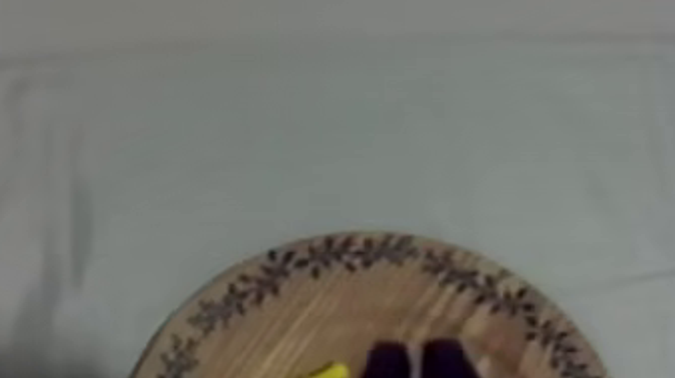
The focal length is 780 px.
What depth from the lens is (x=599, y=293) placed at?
57.5 cm

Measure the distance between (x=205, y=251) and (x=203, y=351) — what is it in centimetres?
7.4

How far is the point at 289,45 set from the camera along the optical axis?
58.8cm

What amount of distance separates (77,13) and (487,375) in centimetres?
38.3

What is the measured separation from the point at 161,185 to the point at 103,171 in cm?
4.4

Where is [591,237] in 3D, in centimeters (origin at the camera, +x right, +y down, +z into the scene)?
(20.2, 4.0, 59.7)

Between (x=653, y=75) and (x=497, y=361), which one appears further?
(x=653, y=75)

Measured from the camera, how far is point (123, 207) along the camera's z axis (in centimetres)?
53.6

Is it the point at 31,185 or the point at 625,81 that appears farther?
the point at 625,81

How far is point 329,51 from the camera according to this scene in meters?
0.60

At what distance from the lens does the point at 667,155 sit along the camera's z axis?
2.107 feet

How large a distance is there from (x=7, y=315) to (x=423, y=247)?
0.30 metres

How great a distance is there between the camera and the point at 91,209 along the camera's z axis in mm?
531

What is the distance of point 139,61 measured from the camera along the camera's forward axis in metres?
0.57

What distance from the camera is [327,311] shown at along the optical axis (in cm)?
52.5

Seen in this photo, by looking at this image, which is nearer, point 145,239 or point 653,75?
point 145,239

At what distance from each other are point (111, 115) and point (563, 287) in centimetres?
36.5

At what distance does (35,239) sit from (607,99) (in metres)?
0.48

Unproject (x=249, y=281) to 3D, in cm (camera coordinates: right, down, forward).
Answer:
(-6.0, 6.3, 52.5)

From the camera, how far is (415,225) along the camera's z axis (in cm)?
57.5

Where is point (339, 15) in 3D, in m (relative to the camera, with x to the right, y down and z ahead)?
(0.001, -0.129, 0.567)
